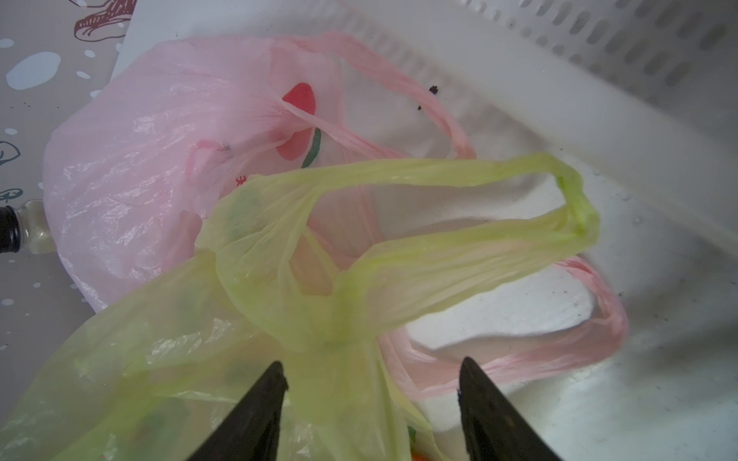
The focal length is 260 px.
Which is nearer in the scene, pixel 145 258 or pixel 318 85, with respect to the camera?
pixel 318 85

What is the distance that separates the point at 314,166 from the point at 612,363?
216 millimetres

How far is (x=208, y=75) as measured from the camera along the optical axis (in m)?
0.203

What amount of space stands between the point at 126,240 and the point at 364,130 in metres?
0.262

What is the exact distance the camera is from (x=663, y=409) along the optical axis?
0.433ft

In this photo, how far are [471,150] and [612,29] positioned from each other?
79mm

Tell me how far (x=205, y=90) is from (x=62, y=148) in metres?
0.139

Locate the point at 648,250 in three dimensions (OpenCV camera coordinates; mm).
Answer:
(141, 12, 129)

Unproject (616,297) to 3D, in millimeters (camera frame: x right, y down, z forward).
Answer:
(129, 35, 134)

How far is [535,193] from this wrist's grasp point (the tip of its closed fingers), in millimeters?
127

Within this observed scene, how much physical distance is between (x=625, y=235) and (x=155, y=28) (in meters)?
0.445

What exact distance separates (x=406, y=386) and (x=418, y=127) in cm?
16.2

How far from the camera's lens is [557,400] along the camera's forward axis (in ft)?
0.495

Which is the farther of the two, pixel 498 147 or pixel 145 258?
pixel 145 258

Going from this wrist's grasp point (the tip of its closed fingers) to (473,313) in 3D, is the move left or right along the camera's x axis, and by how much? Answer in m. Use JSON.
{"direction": "right", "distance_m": 0.068}

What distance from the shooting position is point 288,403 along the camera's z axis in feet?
0.521

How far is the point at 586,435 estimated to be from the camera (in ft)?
0.481

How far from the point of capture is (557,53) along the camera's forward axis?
0.135 m

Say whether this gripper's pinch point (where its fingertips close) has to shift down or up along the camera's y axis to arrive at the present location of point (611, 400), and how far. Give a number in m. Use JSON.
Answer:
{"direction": "down", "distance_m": 0.039}

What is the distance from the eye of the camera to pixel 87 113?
0.717 ft

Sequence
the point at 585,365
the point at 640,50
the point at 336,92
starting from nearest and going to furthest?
the point at 640,50
the point at 585,365
the point at 336,92

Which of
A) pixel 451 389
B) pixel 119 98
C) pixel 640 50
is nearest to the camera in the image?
pixel 640 50

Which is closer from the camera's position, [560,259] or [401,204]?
[560,259]

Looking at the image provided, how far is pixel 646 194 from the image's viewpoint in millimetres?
127

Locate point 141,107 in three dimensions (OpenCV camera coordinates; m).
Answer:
(-0.188, -0.092, 0.216)

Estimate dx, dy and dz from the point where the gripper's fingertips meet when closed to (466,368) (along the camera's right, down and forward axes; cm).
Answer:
(3.4, -0.5, -0.7)

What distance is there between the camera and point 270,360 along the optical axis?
178 mm
